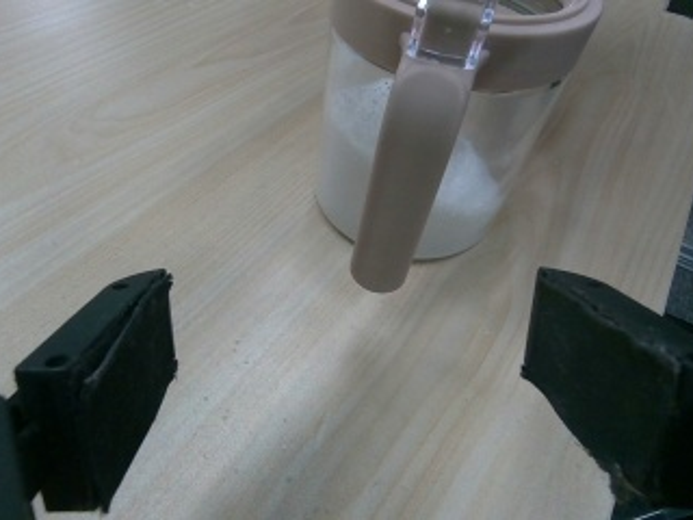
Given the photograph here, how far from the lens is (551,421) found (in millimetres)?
158

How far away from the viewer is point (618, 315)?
7.8 cm

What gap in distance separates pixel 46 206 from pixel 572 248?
224mm

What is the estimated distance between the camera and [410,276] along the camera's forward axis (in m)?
0.189

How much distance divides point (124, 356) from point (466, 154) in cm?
11.9

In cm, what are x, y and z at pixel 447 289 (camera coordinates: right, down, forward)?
(3.9, 1.1, 18.8)

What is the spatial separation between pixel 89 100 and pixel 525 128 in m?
0.209

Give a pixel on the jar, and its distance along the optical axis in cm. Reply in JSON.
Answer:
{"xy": [462, 185], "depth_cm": 16.4}

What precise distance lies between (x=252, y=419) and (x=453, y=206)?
10.0 centimetres

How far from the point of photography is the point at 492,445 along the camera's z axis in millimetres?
150

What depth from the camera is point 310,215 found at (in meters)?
0.203

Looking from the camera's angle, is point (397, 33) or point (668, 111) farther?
point (668, 111)

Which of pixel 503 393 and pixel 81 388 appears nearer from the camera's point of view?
pixel 81 388

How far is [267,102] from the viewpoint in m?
0.254

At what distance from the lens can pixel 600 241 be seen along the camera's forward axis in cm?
21.8

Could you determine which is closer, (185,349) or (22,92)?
(185,349)

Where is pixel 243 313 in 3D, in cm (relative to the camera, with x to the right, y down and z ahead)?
(-3.7, 1.9, 16.7)

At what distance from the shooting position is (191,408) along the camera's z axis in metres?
0.142
